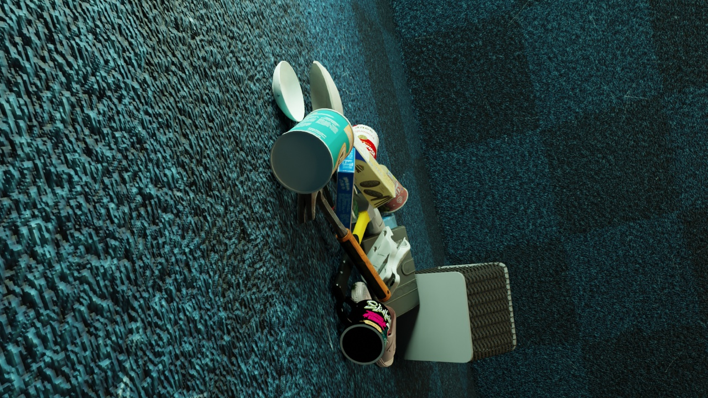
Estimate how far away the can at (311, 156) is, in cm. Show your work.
Edges: (345, 117), (280, 183)
Physical size parallel to the image plane: about 15.0 cm
Size in the image = sqrt((345 - 280)^2 + (183 - 117)^2) = 93 px
Focal length: about 510 px
Distance from the camera = focal length * physical size / size in the image = 510 * 15.0 / 93 = 82.3 cm
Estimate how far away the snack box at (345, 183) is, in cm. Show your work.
Edges: (352, 148), (348, 229)
Physical size parallel to the image plane: about 16.0 cm
Size in the image = sqrt((352 - 348)^2 + (229 - 148)^2) = 81 px
Distance from the camera = focal length * physical size / size in the image = 510 * 16.0 / 81 = 100.7 cm
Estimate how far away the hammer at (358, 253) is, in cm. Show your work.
Edges: (355, 192), (386, 300)
Physical size parallel to the image plane: about 23.4 cm
Size in the image = sqrt((386 - 355)^2 + (300 - 192)^2) = 112 px
Distance from the camera = focal length * physical size / size in the image = 510 * 23.4 / 112 = 106.6 cm
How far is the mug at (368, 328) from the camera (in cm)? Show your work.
Edges: (365, 299), (365, 364)
Physical size parallel to the image plane: about 12.1 cm
Size in the image = 364 - 299 = 65 px
Distance from the camera = focal length * physical size / size in the image = 510 * 12.1 / 65 = 94.9 cm
